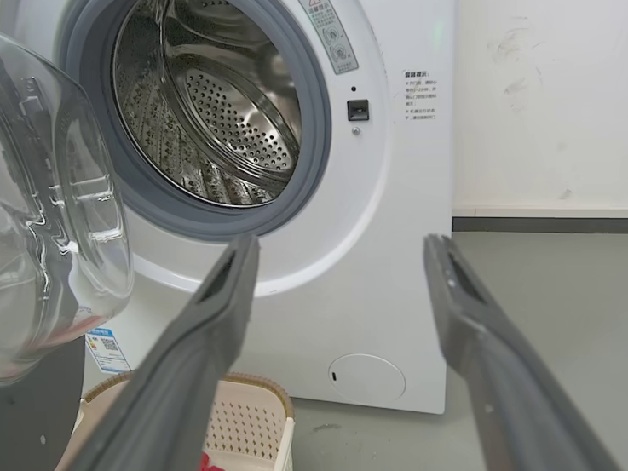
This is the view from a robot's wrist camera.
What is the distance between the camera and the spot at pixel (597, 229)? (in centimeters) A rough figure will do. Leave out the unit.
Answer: 101
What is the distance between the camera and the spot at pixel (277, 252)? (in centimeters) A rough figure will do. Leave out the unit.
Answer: 56
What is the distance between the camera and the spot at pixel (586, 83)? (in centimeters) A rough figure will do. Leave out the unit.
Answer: 86
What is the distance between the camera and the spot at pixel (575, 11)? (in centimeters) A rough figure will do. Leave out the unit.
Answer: 80
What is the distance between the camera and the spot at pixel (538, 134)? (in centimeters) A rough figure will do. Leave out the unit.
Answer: 93
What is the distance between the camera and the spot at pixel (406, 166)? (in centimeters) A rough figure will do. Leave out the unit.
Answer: 43
